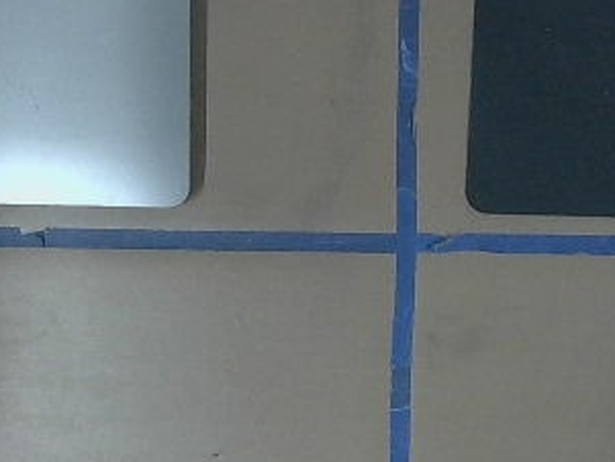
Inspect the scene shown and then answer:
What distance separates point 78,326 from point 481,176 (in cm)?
21.3

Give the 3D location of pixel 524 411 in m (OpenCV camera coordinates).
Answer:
(0.110, 0.091, 0.473)

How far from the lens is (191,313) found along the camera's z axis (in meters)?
0.475

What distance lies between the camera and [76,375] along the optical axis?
47.9cm

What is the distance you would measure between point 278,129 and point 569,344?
179 mm

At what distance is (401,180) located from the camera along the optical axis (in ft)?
1.531

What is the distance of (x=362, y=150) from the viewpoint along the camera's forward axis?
466 millimetres

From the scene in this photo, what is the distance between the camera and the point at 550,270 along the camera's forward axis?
46.8 cm

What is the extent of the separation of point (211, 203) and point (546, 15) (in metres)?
0.185

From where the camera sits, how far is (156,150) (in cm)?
46.2

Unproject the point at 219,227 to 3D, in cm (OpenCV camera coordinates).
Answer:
(-4.3, -0.1, 47.1)

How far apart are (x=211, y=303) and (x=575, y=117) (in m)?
0.200

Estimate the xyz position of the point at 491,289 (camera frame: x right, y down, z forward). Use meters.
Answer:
(0.091, 0.029, 0.469)

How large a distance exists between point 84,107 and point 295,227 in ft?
0.379

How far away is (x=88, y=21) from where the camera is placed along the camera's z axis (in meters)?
0.459

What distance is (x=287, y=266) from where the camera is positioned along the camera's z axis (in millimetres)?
472

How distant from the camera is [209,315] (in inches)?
18.68

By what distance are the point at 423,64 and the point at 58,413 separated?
9.91 inches
